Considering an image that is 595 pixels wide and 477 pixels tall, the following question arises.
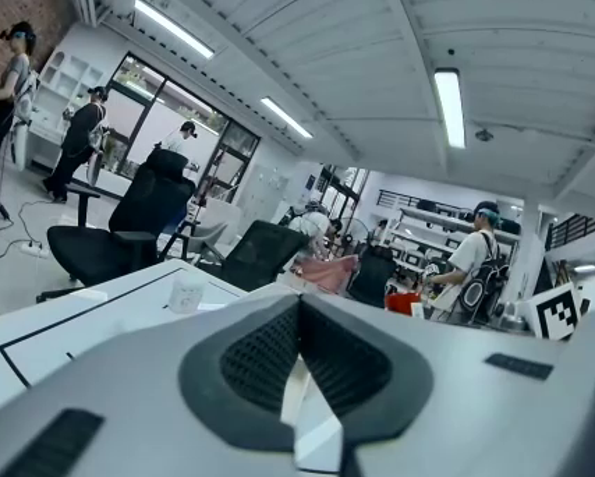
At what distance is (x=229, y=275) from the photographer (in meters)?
1.303

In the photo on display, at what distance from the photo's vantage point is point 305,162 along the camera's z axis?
425.0 cm

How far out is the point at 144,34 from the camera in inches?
76.67

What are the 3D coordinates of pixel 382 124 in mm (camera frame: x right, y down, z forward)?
(1315, -1683, 2759)

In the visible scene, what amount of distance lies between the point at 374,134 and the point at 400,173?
1.039 meters

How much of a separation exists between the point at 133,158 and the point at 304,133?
311.6 centimetres

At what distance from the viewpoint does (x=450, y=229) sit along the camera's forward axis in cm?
293.6

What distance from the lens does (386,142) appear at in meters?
3.250

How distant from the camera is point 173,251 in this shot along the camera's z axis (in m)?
1.458

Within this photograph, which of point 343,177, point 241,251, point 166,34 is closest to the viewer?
point 241,251

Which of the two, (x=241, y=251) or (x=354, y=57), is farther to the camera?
(x=354, y=57)

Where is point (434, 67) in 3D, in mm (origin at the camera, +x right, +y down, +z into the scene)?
(1340, -1562, 1381)

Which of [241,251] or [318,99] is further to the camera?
[318,99]

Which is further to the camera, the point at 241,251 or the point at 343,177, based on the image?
the point at 343,177

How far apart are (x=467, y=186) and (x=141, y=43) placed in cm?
605.6

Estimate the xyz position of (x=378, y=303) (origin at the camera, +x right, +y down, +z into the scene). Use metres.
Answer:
(1.105, 0.923, 2.852)

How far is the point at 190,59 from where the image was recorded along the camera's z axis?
255.8 cm

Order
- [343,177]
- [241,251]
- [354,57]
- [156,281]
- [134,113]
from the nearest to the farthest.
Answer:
1. [156,281]
2. [241,251]
3. [354,57]
4. [134,113]
5. [343,177]

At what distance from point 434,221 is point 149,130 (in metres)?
5.065

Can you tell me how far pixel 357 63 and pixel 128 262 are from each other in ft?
8.884

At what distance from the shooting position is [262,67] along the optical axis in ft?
7.008

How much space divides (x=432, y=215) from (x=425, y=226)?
0.361 meters

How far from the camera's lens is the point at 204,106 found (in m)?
3.331
